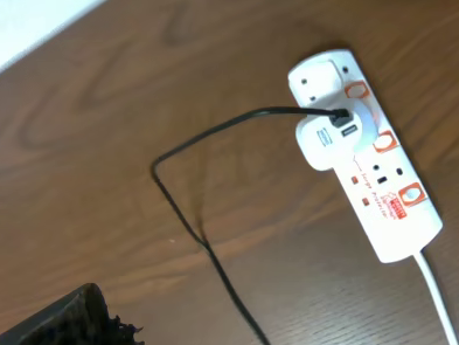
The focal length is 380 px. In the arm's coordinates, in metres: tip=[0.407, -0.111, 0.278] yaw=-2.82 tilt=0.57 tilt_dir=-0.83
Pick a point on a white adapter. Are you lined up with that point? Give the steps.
White adapter: pixel (352, 146)
Spot straight below the gripper: (360, 228)
Error right in the picture ≈ -0.003 m
Error up in the picture ≈ 0.074 m
Picture right, in the arm's axes = (cos(yaw), sin(yaw)) = (cos(-2.82), sin(-2.82)) = (-0.949, -0.316)
Picture up, in the arm's axes = (-sin(yaw), cos(yaw)) = (0.316, -0.949)
Move = error right × picture right + error up × picture up = -0.003 × (-0.949, -0.316) + 0.074 × (0.316, -0.949) = (0.026, -0.069) m
New position = tip + move = (0.407, -0.111) + (0.026, -0.069) = (0.433, -0.180) m
Length of the move = √(0.026² + (-0.069)²) = 0.074 m
Lined up (within 0.02 m)? 0.074 ≥ 0.02, so no
